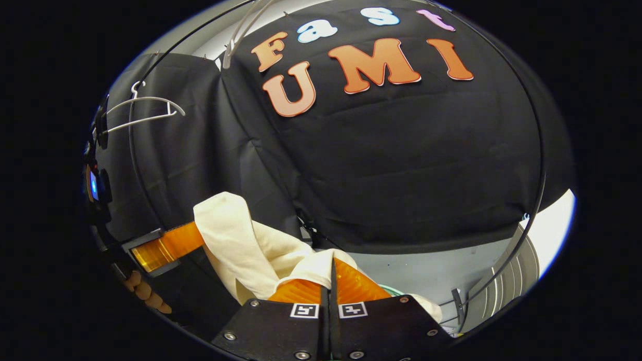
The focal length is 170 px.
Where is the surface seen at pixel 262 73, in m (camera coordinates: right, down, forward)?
(-0.376, -0.773, 0.792)

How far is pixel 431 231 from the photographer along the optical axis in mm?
887

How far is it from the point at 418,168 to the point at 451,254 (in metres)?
0.809

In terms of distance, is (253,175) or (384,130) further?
(253,175)

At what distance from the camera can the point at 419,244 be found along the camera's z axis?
38.22 inches

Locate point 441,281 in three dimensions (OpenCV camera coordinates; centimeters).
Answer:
(77.5, 73.6, 64.4)

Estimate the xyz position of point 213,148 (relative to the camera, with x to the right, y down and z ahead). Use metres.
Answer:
(-0.648, -0.222, 0.822)

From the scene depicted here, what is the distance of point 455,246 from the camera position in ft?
2.650

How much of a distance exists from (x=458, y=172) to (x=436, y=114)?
0.370m

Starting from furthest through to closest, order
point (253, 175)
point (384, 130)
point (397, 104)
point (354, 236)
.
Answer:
point (354, 236)
point (253, 175)
point (384, 130)
point (397, 104)

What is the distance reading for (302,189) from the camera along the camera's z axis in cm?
117.3

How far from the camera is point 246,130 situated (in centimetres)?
98.9

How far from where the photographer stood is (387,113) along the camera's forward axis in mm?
676

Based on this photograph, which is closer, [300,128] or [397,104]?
[397,104]

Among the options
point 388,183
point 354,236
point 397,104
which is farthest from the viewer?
point 354,236

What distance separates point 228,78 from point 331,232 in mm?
1584

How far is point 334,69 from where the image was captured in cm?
64.9

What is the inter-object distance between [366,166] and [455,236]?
2.914 feet

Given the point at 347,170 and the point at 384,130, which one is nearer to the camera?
the point at 384,130

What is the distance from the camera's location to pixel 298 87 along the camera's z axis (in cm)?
76.3

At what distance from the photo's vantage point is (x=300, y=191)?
1.186 meters

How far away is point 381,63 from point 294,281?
0.899m

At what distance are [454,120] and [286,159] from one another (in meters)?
1.052
